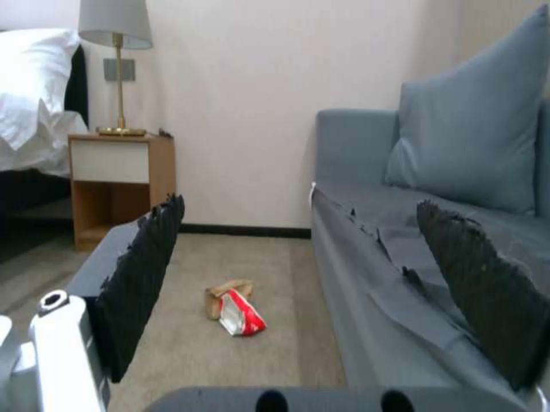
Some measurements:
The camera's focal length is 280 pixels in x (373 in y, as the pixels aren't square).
- The surface at column 372, row 187 vs the surface at column 191, row 175, which is nearer the lens? Answer in a sentence.
- It's the surface at column 372, row 187.
- I'd like to know the distance between the surface at column 121, row 86 and the surface at column 372, row 187. Report lengths in feet. Roughly is fine. Answer in a sentence.
- It comes to 4 ft.
- Measured from the camera, is the surface at column 459, row 146 farther than the surface at column 121, row 86?
- no
